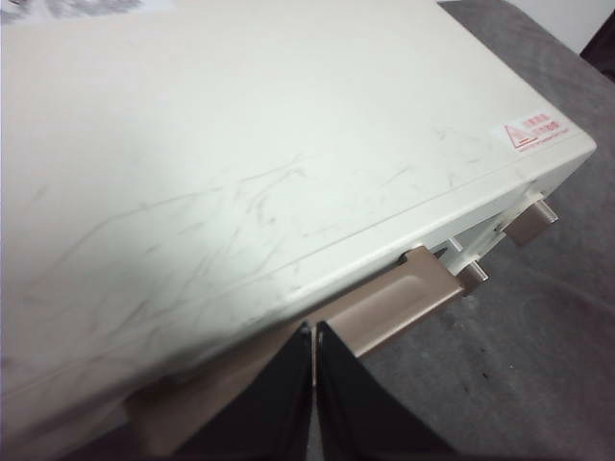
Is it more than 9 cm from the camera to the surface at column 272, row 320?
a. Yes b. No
a
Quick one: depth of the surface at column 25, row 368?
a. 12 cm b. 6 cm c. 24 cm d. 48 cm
a
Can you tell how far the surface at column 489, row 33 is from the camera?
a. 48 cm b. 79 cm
b
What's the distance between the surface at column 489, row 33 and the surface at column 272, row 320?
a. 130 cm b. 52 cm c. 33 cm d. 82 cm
d
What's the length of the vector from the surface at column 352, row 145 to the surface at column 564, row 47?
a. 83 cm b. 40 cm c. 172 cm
a
